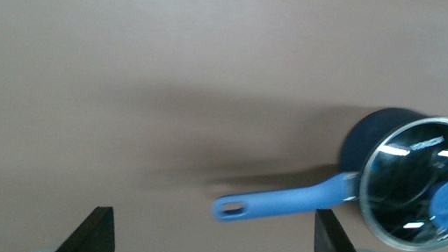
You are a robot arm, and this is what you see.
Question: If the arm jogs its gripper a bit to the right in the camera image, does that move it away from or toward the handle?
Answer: toward

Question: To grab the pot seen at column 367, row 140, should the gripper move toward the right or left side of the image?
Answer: right

